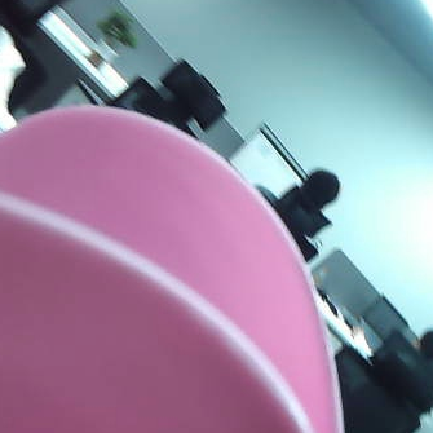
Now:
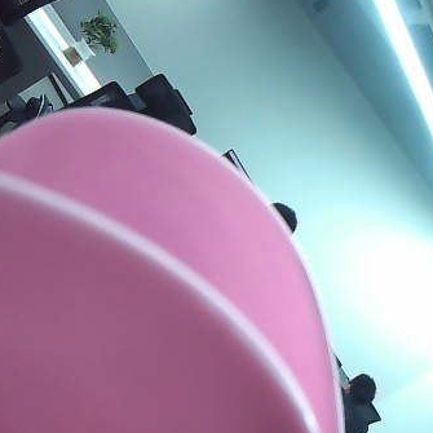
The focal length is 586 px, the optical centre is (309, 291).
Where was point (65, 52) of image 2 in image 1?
[87, 56]
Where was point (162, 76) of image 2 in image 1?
[185, 64]
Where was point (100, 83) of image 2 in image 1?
[127, 82]
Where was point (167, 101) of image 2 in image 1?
[195, 88]
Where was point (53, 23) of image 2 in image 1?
[71, 30]
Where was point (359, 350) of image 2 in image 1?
[423, 305]
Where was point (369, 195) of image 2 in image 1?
[409, 146]
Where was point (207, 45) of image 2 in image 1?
[223, 23]
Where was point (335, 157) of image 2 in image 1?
[369, 112]
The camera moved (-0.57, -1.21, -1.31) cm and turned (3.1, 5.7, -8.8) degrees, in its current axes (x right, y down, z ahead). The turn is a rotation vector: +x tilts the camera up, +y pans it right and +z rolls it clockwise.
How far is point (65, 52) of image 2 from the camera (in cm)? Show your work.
Same point in image 1: (87, 56)
Lens distortion: small
With the camera's turn undone = (87, 56) rotated by (-3.1, -5.7, 8.8) degrees = (61, 47)
Parallax in y = 47 − 52 = -5 px, too small to triangulate
Depth ≈ 323.9 cm
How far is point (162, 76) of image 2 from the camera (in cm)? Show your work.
Same point in image 1: (185, 64)
Lens distortion: small
With the camera's turn undone = (185, 64) rotated by (-3.1, -5.7, 8.8) degrees = (160, 74)
Parallax in x = 160 − 162 = -2 px, too small to triangulate
Depth ≈ 263.5 cm
